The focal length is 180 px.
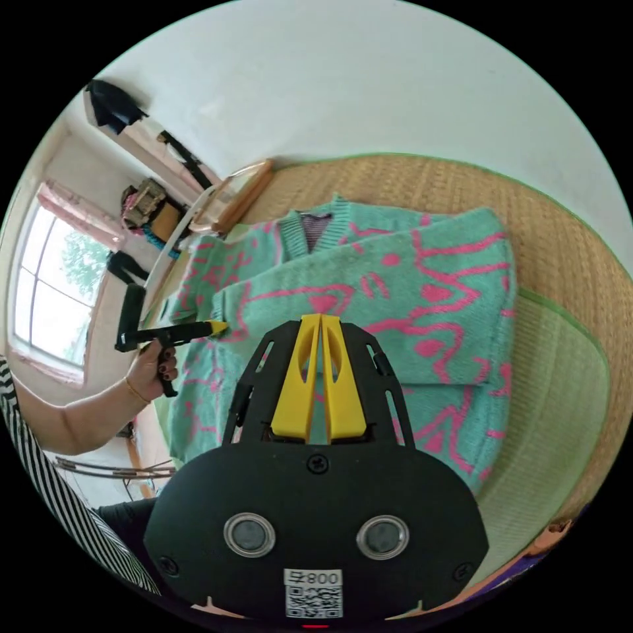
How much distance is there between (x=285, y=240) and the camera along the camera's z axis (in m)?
0.340

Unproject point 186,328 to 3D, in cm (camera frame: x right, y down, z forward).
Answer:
(-21.4, 0.8, 25.2)

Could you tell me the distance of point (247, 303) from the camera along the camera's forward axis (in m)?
0.321

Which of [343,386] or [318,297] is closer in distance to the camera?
[343,386]

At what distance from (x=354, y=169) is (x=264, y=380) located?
1.634 feet

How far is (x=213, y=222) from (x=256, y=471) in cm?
66.2

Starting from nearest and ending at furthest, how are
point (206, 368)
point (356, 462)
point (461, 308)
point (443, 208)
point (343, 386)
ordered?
point (356, 462), point (343, 386), point (461, 308), point (443, 208), point (206, 368)

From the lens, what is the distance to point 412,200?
10.34 inches

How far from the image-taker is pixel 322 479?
4.1 centimetres

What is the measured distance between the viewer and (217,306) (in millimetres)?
361

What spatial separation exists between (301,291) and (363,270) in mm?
96

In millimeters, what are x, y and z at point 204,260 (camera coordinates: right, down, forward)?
(-300, -162, 410)

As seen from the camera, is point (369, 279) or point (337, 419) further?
point (369, 279)

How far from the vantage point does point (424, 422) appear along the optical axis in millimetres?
169

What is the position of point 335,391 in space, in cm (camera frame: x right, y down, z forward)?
(0.7, 2.8, 7.3)

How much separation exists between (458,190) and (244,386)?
0.416 meters

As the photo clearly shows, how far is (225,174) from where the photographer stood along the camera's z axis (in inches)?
27.50

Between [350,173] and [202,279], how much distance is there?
0.448m

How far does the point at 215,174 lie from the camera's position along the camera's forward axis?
28.90 inches

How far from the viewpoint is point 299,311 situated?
0.264 metres

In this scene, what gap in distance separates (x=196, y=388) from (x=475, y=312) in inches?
20.04

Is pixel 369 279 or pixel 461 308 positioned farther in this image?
pixel 369 279

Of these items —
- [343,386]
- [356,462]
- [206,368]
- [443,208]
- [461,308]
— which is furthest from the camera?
[206,368]
